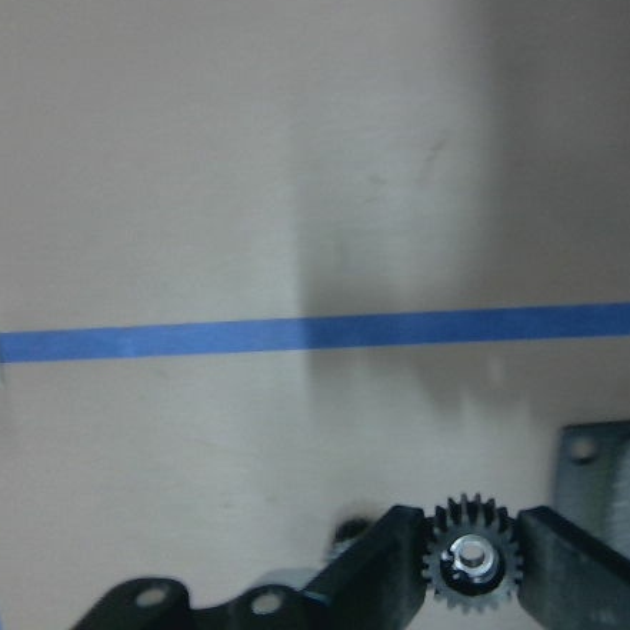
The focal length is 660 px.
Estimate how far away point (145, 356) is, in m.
0.207
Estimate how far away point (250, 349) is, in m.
0.204
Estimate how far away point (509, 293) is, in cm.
19.5
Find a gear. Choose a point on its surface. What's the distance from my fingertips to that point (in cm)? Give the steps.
Where the fingertips would meet: pixel (466, 527), depth: about 16.0 cm
Gear: pixel (473, 562), depth: about 12.9 cm
Forward = object depth - fingertip depth = 12.9 - 16.0 = -3.1 cm
Right of the fingertips: about -0.1 cm
Down from the fingertips: about -0.4 cm
Straight-line distance = sqrt(forward^2 + right^2 + down^2) = sqrt((-3.1)^2 + (-0.1)^2 + (-0.4)^2) = 3.1 cm
